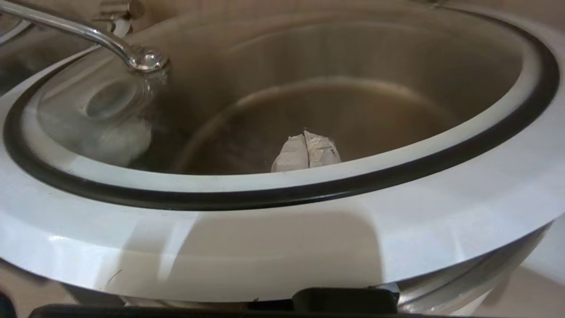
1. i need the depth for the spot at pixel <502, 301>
201 mm
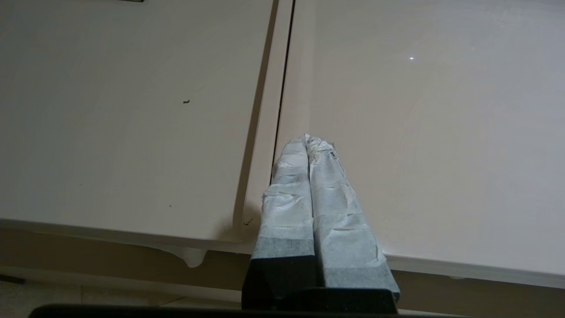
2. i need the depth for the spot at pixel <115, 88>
248 mm
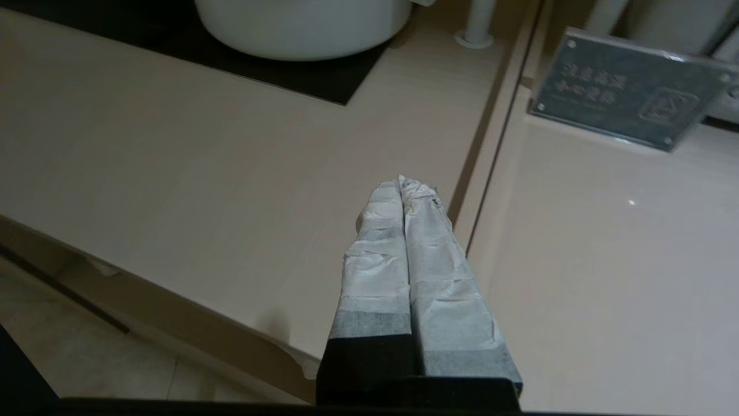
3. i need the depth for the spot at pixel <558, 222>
345 mm
